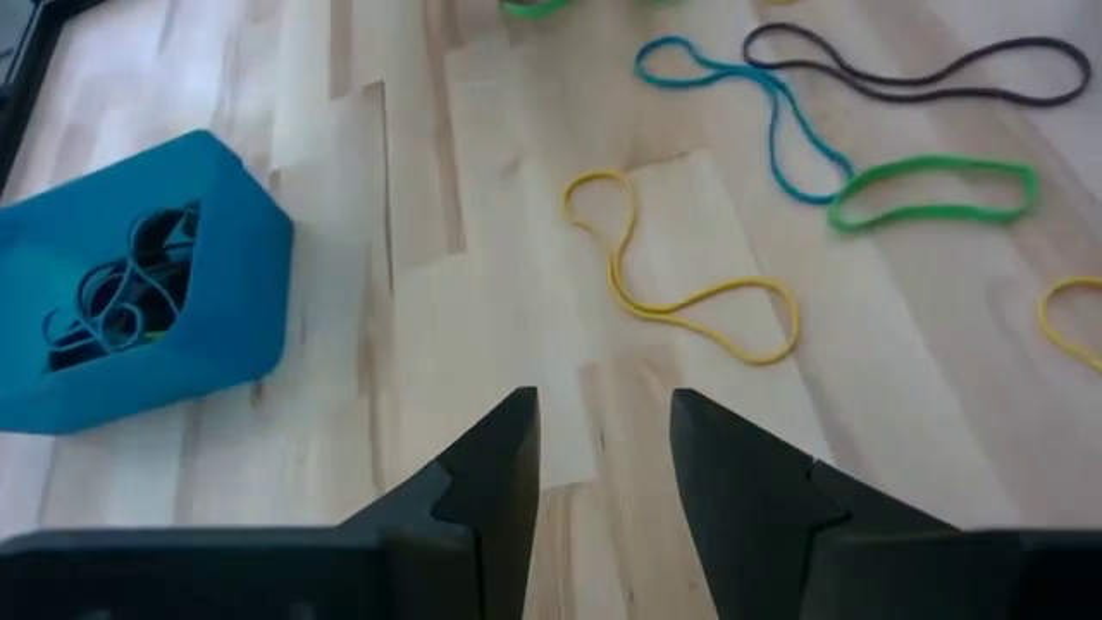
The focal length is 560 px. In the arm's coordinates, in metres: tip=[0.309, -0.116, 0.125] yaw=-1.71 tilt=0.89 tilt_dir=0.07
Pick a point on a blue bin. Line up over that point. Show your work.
Blue bin: at (62, 229)
Where the gripper would land: (662, 516)
Error right in the image ≈ -0.337 m
Error up in the image ≈ 0.171 m
Image right, in the arm's axes = (cos(yaw), sin(yaw)) = (cos(-1.71), sin(-1.71)) = (-0.139, -0.990)
Image up, in the arm's axes = (-sin(yaw), cos(yaw)) = (0.990, -0.139)
Move = error right · image right + error up · image up = -0.337 · (-0.139, -0.990) + 0.171 · (0.990, -0.139) = (0.216, 0.310) m
New position = tip + move = (0.309, -0.116) + (0.216, 0.310) = (0.525, 0.194) m
Length of the move = √(0.216² + 0.310²) = 0.378 m
Lined up before moving (within 0.02 m)? 0.378 ≥ 0.02, so no
